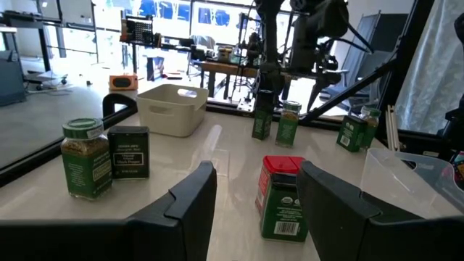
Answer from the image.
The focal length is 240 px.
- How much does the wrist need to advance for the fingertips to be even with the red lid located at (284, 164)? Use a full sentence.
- The axial distance from the jaws to the red lid located at (284, 164) is 19.4cm.
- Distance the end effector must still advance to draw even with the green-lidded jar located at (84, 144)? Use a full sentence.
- The approach depth from the fingertips to the green-lidded jar located at (84, 144) is about 20.9cm.
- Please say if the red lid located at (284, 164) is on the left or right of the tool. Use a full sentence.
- The red lid located at (284, 164) lies to the gripper's right.
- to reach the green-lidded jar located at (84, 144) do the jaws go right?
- no
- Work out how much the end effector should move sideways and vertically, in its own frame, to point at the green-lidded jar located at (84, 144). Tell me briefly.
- Shift 22.5cm left and 7.3cm down.
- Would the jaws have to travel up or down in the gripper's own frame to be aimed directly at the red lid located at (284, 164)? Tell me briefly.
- Move down.
